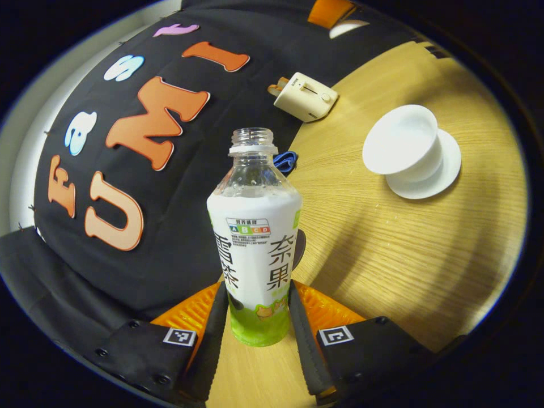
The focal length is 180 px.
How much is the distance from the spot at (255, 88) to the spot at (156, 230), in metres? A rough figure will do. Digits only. 0.69
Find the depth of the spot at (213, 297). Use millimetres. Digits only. 107
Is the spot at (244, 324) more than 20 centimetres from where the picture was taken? No
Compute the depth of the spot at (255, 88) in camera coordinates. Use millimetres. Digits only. 540
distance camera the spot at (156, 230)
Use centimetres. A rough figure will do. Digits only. 53
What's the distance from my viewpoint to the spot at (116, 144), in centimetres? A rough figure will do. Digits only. 43
